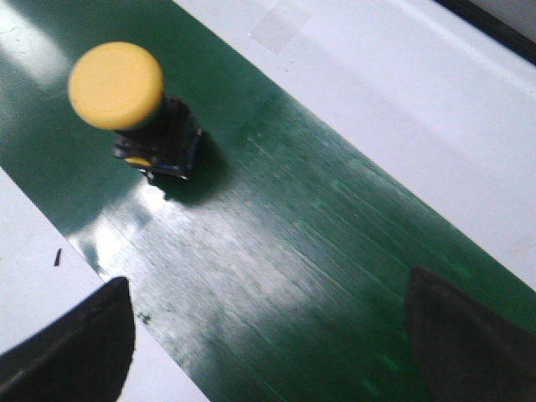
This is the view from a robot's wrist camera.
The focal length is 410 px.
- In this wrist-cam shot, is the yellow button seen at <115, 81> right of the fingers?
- no
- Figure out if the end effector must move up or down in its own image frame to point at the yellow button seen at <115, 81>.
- up
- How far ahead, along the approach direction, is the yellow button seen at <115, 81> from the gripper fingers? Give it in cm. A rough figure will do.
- 6cm
